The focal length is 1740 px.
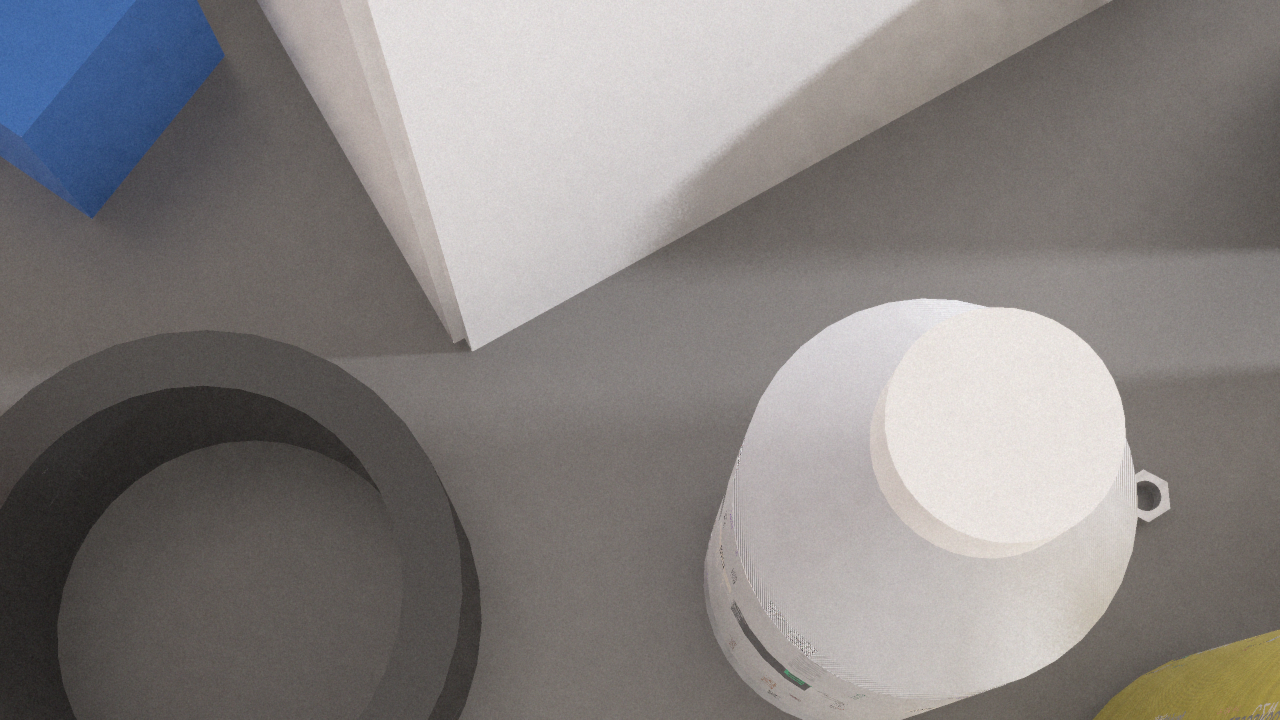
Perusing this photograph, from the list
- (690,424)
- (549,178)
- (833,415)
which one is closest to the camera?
(833,415)

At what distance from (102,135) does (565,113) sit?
128 millimetres

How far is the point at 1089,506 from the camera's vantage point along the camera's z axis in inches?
8.40

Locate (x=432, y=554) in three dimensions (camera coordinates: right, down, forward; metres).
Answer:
(-0.037, 0.035, 0.312)

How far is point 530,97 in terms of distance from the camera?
26.6 cm

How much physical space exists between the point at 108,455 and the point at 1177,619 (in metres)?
0.219

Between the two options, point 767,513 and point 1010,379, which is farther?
point 767,513

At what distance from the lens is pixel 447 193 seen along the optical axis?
28.3cm

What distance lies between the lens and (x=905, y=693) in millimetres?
260

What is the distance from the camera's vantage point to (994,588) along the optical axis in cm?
23.5

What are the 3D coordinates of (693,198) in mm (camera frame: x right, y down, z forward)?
(11, -33, 358)

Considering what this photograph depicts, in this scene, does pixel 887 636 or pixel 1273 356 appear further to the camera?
pixel 1273 356

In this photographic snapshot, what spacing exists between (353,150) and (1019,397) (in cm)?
17.4

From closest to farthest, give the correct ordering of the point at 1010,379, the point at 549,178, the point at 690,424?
the point at 1010,379, the point at 549,178, the point at 690,424

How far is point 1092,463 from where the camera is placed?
21.5cm

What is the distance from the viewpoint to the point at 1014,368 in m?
0.218

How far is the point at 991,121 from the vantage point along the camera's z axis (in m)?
0.387

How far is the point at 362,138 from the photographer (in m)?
0.306

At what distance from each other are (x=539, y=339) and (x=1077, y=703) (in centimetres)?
13.5

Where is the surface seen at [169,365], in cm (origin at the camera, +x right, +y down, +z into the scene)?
(-8.7, 0.1, 32.0)

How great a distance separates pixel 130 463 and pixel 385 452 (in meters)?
0.067

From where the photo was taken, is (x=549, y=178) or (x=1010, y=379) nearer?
(x=1010, y=379)

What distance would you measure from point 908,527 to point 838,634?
0.088 feet
